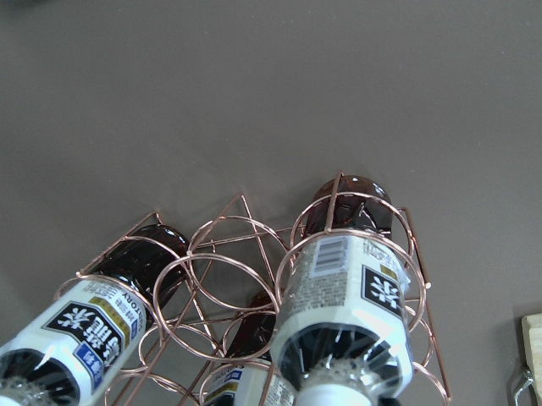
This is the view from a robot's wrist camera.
I'd like the distance from the camera to pixel 351,331. No need to be exact. Write numbers in words.

one hundred fifty-four millimetres

By what amount is pixel 483,111 deeper than pixel 339,332? No need to be exact. Write numbers in words.

one hundred forty millimetres

depth from camera for pixel 318,139
No need to be exact. Write numbers in words.

three hundred twenty millimetres

What's the z-distance of pixel 52,295 from the camera? No need to be exact. Write numbers in words.

four hundred twenty-five millimetres

What is the distance between pixel 351,331 and pixel 176,27, measured point to point? No need to be exact. Write numbers in words.

two hundred fifty-seven millimetres

What is the distance between the camera and pixel 176,27? No need to be exact. Write numbers in words.

two hundred ninety-nine millimetres

